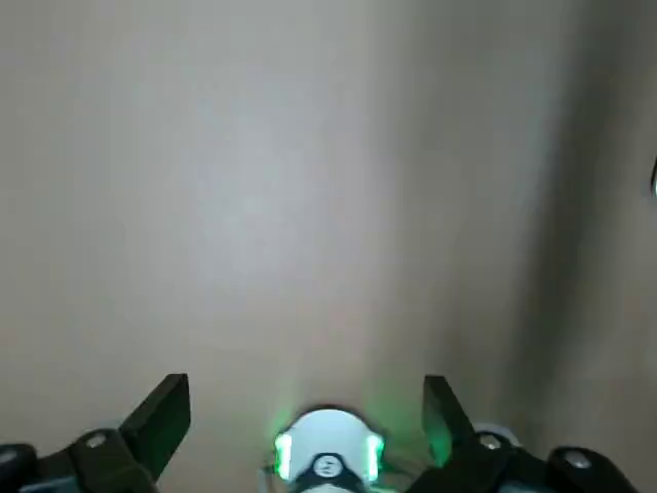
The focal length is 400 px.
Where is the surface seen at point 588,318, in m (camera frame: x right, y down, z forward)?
(0.404, 0.104, 0.618)

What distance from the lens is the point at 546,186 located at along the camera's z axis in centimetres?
56.6

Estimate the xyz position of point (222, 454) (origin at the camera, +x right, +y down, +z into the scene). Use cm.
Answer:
(-19.6, 36.7, 71.8)

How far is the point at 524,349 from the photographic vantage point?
0.640 meters

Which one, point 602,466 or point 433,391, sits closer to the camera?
point 602,466

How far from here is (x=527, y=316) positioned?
24.56 inches

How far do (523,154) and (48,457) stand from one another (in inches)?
23.57

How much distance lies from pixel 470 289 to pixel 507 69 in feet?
1.030

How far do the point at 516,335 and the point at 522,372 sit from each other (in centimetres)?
6.9

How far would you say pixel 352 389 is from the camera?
680 mm

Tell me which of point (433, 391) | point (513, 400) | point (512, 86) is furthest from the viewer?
point (513, 400)

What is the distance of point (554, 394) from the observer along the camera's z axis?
2.153 feet

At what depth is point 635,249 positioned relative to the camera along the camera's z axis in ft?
1.913

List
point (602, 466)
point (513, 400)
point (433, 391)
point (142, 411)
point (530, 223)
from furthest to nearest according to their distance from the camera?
point (513, 400)
point (530, 223)
point (433, 391)
point (142, 411)
point (602, 466)

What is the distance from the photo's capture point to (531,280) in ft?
1.993

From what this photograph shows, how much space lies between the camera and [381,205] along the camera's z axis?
585 millimetres

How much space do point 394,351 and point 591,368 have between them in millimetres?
318

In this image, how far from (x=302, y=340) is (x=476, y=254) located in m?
0.308

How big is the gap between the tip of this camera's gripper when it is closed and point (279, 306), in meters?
0.489

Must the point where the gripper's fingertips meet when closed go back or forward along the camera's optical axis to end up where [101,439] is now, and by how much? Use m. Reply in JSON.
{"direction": "back", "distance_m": 0.057}

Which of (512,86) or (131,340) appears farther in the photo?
(131,340)

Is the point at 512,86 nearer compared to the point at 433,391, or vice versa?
the point at 433,391

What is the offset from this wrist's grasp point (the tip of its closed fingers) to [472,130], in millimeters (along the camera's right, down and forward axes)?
(205, -219, 393)

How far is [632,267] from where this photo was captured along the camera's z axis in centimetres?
59.1

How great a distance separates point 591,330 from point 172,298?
66.8cm

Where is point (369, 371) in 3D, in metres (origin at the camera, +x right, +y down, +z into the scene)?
(0.065, 0.200, 0.668)

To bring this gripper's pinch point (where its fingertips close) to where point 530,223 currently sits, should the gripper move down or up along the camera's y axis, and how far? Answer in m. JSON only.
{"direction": "up", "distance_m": 0.093}
